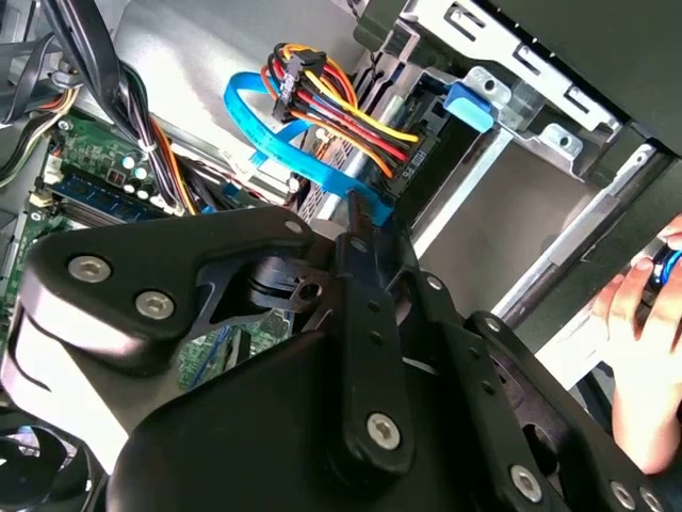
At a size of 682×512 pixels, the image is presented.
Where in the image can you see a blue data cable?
[266,150]

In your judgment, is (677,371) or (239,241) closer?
(239,241)

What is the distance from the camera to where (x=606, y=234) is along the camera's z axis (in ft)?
0.491

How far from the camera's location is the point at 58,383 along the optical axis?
0.236 ft

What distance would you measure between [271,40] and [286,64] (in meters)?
0.144

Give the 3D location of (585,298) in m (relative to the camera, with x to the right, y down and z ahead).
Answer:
(0.095, 0.018, 0.163)

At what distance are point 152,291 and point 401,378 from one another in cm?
4.8

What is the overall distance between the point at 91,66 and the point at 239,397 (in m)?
0.161

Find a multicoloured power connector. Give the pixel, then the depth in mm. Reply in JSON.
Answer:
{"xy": [352, 117], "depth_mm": 142}

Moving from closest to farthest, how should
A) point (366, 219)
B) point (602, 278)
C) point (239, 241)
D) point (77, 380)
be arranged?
point (77, 380) < point (239, 241) < point (366, 219) < point (602, 278)

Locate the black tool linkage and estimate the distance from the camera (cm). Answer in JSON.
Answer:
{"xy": [352, 319], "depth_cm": 8.7}

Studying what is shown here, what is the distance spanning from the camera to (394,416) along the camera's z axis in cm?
7.0

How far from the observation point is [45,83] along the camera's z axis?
225 mm

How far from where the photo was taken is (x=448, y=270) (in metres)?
0.259

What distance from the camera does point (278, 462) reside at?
2.47 inches

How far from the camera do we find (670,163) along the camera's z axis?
0.139 meters

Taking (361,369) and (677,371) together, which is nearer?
(361,369)

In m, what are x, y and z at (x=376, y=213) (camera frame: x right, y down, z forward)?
(0.014, -0.014, 0.156)

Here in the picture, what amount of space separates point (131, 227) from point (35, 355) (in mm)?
28

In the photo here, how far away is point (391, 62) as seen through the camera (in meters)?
0.191
